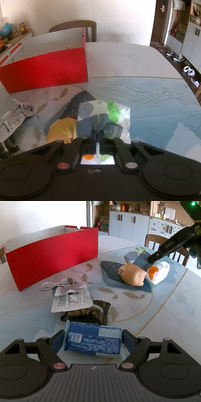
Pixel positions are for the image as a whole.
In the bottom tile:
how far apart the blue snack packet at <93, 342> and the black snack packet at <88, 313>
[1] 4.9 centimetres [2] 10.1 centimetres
[1] 4.9 centimetres
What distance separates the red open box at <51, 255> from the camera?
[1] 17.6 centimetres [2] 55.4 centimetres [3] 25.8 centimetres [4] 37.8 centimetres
[3] 25.8 centimetres
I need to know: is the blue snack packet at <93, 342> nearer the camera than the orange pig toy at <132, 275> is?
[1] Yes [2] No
[1] Yes
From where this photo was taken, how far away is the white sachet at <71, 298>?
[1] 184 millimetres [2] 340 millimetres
[1] 184 millimetres
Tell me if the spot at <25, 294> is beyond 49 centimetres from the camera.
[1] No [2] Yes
[1] No
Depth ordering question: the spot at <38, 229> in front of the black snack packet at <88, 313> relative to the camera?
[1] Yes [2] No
[2] No
